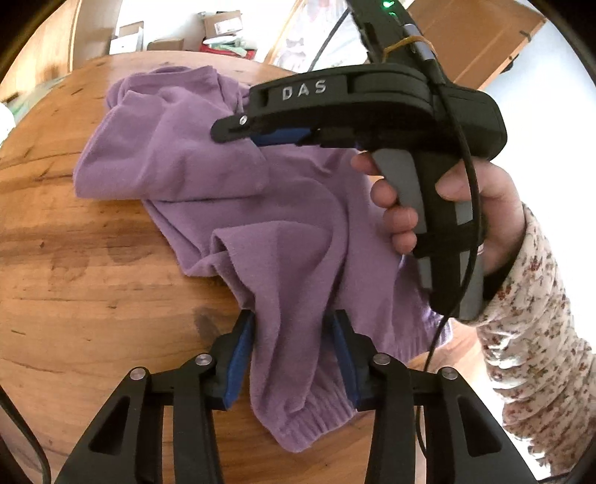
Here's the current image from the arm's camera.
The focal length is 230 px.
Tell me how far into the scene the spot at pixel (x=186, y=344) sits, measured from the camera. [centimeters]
10.8 cm.
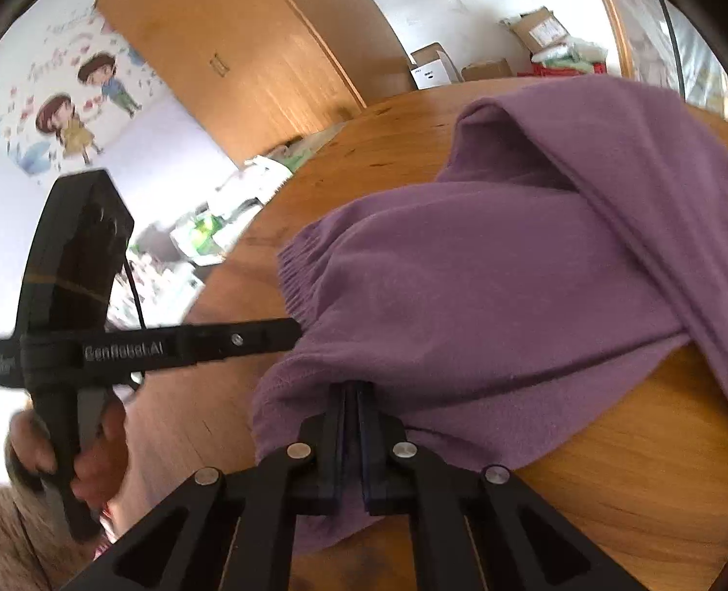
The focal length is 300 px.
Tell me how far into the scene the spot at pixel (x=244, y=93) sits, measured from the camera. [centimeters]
88.6 cm.
